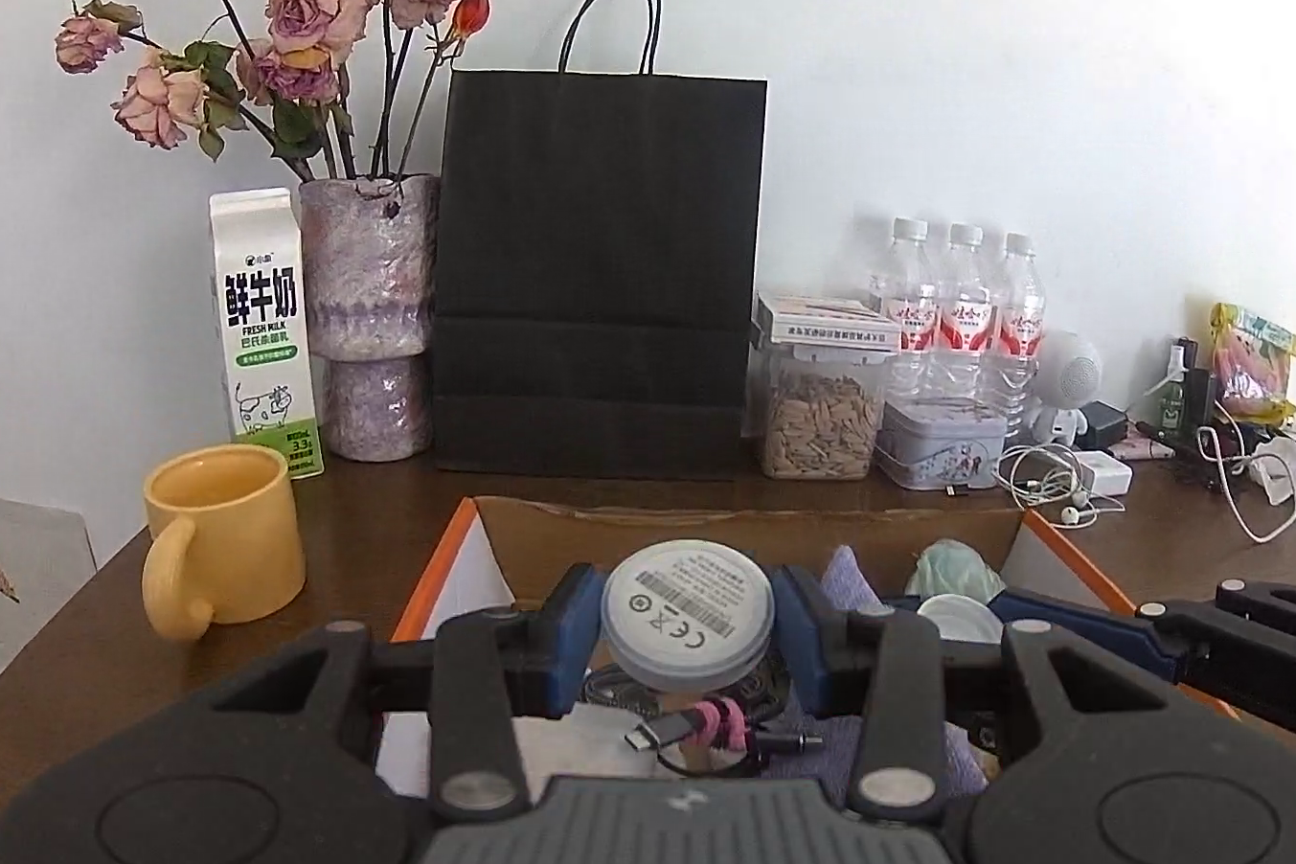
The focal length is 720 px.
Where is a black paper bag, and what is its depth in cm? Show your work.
Pixel: (600, 284)
Opposite edges: (438, 212), (756, 232)
Apparent span = sqrt((756 - 438)^2 + (232 - 212)^2) = 319 px
Real span: about 24.9 cm
Depth = focal length * real span / apparent span = 720 * 24.9 / 319 = 56.2 cm
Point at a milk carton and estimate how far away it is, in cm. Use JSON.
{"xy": [264, 332], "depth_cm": 47.6}
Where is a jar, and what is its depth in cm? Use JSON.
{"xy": [825, 409], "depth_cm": 58.3}
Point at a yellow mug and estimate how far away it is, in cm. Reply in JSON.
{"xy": [221, 548], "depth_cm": 32.0}
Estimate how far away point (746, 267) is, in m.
0.546
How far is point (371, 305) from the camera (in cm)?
52.0
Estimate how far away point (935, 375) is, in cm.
65.8
